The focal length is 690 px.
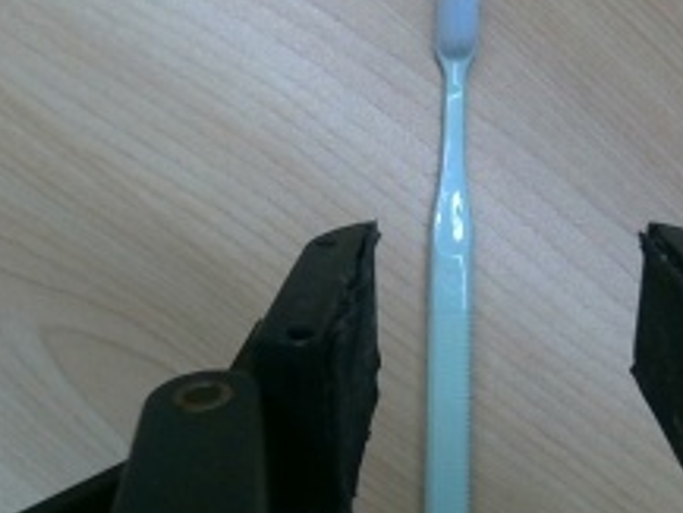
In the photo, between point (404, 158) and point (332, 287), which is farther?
point (404, 158)

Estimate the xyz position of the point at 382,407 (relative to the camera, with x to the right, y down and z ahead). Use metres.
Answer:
(0.013, 0.044, 0.202)

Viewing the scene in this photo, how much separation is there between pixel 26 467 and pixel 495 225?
5.78 inches

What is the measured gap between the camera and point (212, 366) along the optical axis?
0.667ft

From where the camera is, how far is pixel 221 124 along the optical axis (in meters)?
0.204

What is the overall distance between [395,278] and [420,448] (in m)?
0.050

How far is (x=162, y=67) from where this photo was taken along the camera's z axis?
205mm

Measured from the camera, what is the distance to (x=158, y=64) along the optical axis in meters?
0.205

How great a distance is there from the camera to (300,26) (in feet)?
0.670

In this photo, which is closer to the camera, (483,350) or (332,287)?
(332,287)

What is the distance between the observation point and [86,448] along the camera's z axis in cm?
20.4

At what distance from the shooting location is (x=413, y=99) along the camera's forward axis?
0.203 meters

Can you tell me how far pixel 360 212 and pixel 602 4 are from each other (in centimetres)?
10.0

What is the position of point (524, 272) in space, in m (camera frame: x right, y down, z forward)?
(0.055, 0.005, 0.201)

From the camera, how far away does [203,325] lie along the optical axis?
0.667 ft

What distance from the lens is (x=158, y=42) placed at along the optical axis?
0.205 metres

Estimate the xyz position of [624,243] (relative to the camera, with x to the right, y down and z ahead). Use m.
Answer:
(0.087, -0.004, 0.201)

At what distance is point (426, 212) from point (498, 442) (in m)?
0.072

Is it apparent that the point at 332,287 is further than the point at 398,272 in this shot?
No

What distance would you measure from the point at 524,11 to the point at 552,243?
0.073 metres

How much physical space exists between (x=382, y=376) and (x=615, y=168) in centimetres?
9.5
